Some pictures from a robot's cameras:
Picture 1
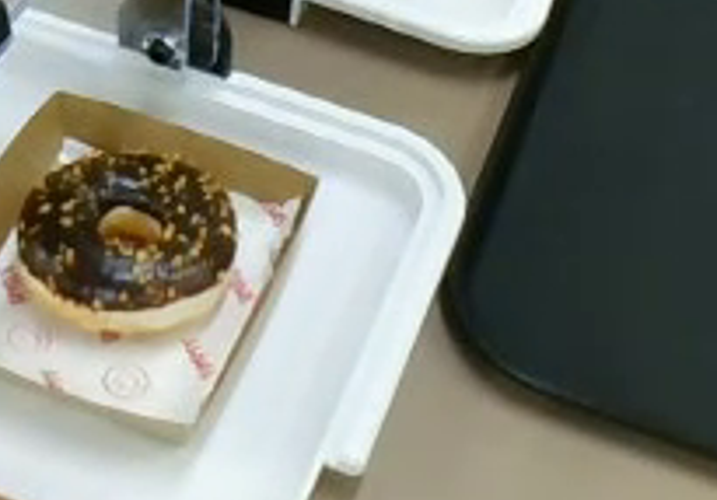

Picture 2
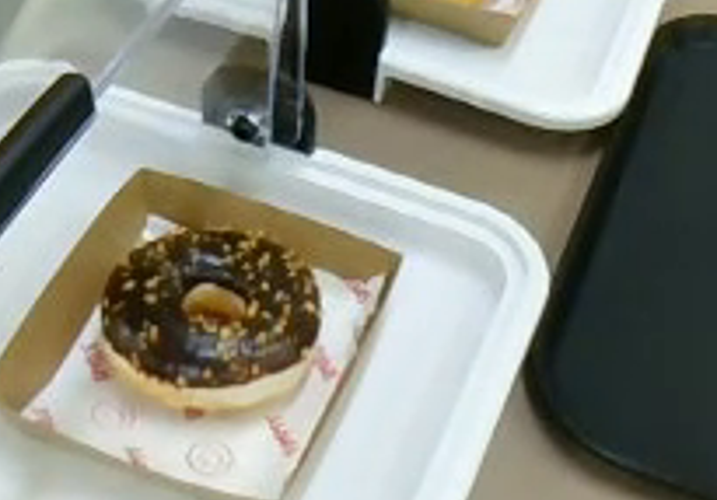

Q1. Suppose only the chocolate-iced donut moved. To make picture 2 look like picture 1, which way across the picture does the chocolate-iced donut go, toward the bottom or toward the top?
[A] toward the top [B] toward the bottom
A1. A

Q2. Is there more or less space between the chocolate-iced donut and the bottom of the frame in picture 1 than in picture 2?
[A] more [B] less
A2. A

